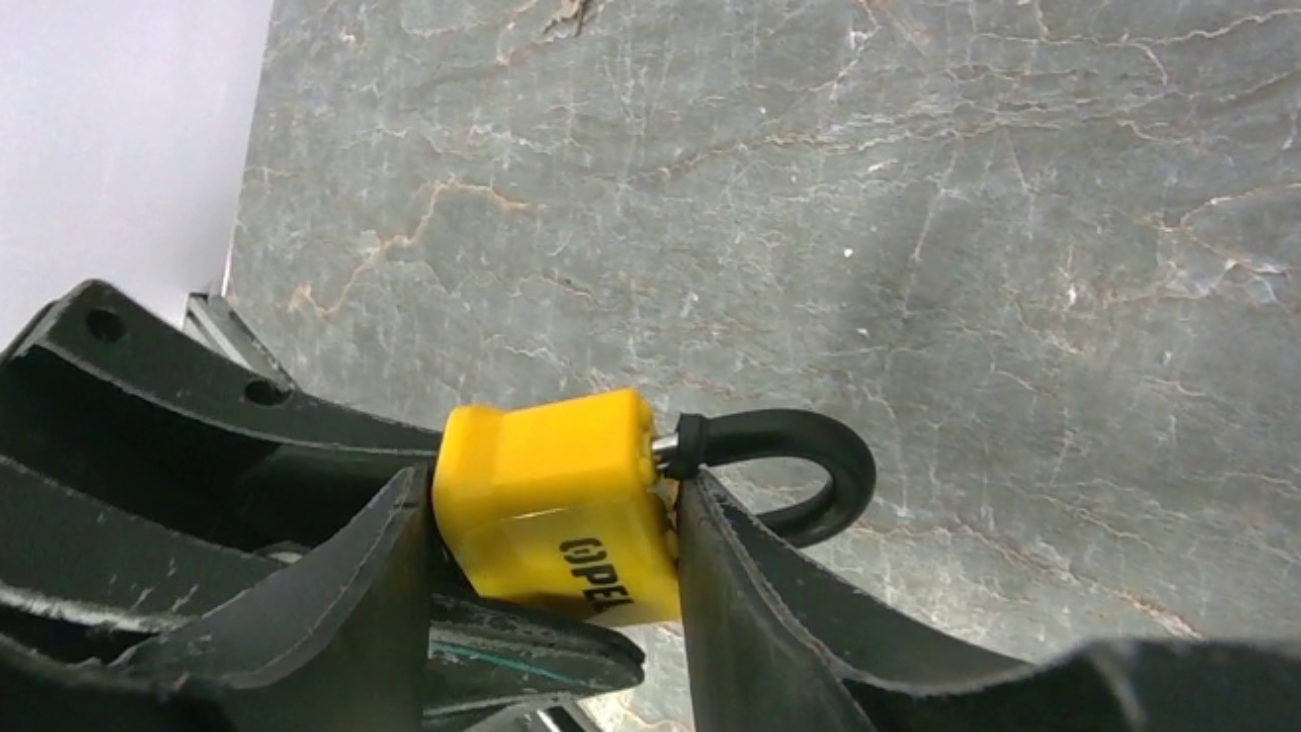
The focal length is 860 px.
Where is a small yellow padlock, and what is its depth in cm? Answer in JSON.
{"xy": [544, 481], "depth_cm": 13.5}
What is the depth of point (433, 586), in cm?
13.6
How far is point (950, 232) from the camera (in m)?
0.250
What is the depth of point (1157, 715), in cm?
3.4
